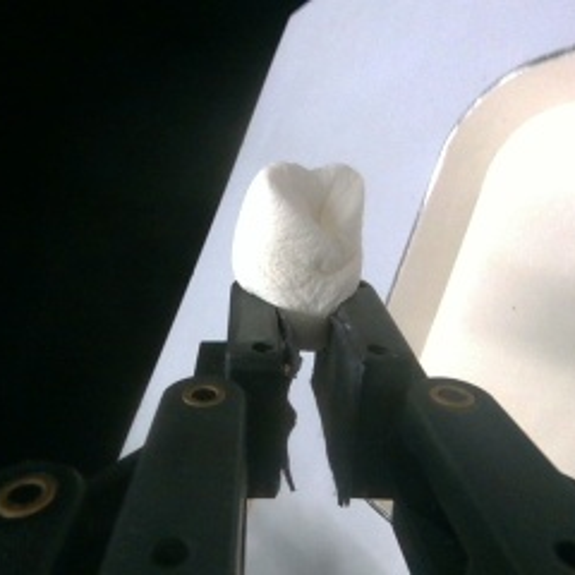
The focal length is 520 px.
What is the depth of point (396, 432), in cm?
8.0
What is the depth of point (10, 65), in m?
0.960
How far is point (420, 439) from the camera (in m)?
0.068
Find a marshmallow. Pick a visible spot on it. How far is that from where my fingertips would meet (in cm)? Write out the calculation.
Where the fingertips would meet: pixel (287, 317), depth ≈ 11.2 cm
Marshmallow: pixel (298, 240), depth ≈ 9.7 cm
Forward = object depth − fingertip depth = 9.7 − 11.2 = -1.5 cm
Right of the fingertips ≈ 0.1 cm
Down from the fingertips ≈ -1.5 cm
Straight-line distance = √(forward² + right² + down²) = √((-1.5)² + 0.1² + (-1.5)²) = 2.1 cm
